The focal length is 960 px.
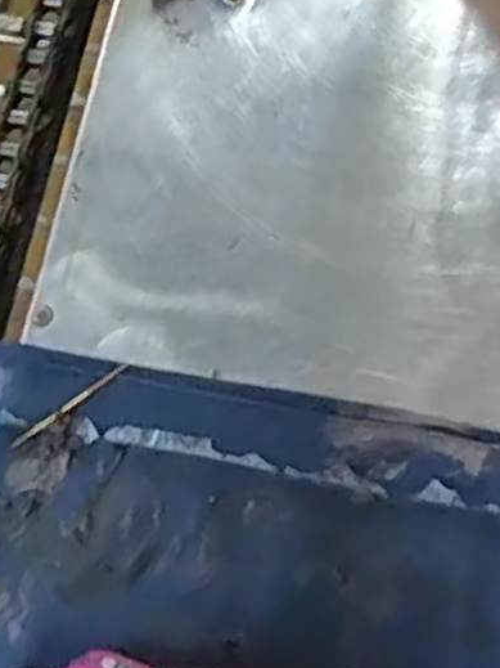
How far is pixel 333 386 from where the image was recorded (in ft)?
1.533

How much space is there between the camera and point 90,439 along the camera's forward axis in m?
0.471

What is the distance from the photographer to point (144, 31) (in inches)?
20.26

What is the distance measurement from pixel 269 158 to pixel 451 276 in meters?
0.111

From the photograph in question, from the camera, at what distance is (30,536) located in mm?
462

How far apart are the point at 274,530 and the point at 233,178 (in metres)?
0.171

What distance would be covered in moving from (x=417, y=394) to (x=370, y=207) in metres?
0.095

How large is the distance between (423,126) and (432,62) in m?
0.038

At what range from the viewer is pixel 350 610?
0.449 metres

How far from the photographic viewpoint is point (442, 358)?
18.40 inches

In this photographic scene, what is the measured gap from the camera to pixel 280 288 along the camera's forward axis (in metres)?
0.480

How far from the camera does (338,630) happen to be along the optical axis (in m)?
0.448

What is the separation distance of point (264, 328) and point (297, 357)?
2.1 cm

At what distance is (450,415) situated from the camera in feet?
1.510

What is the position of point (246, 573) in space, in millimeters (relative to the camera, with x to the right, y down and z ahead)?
(-1, 103, 457)

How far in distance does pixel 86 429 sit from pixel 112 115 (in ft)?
0.534

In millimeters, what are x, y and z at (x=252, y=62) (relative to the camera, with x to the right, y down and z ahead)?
(1, -146, 507)

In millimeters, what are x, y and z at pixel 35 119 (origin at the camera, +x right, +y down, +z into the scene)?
(-121, -120, 535)
